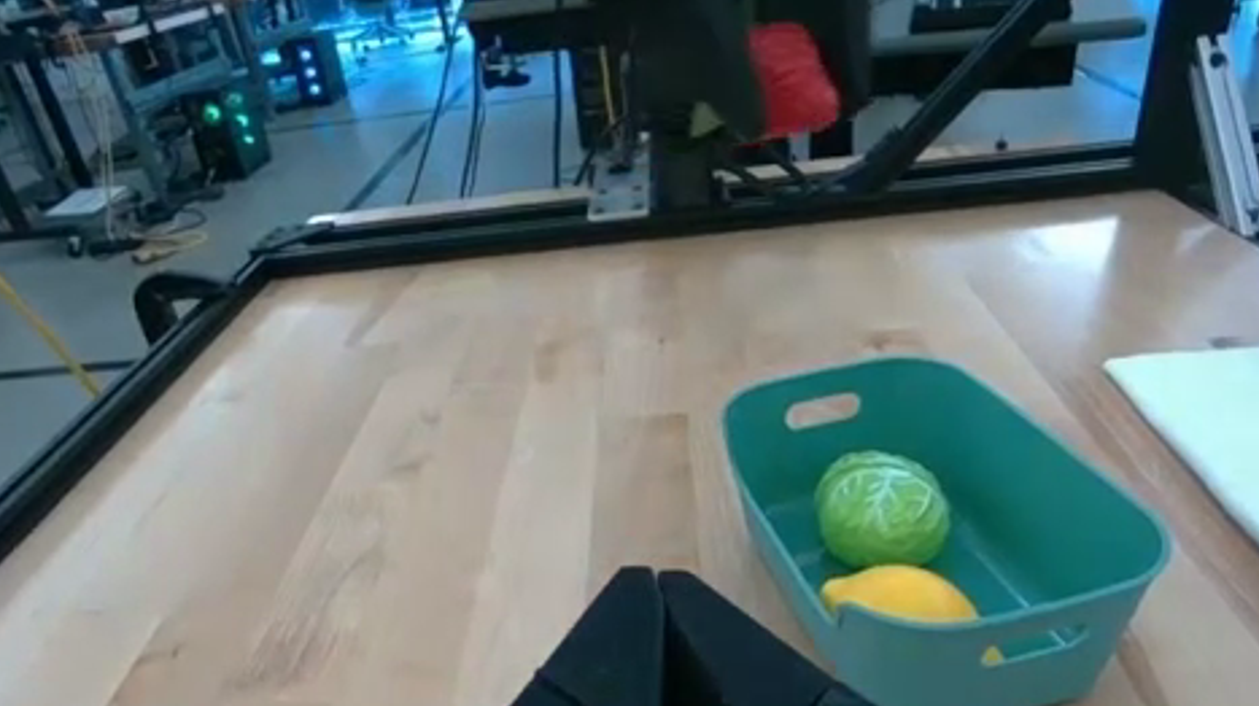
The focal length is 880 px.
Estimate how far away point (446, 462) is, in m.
0.465
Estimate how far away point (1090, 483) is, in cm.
29.1
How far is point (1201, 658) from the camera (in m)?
0.291
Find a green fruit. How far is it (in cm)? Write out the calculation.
Position in the image: (880, 494)
Endpoints: (818, 510), (947, 510)
Apparent size = 947 - 818 = 129 px
Real size ~ 4.7 cm
Depth = focal length * real size / apparent size = 880 * 4.7 / 129 = 32.1 cm
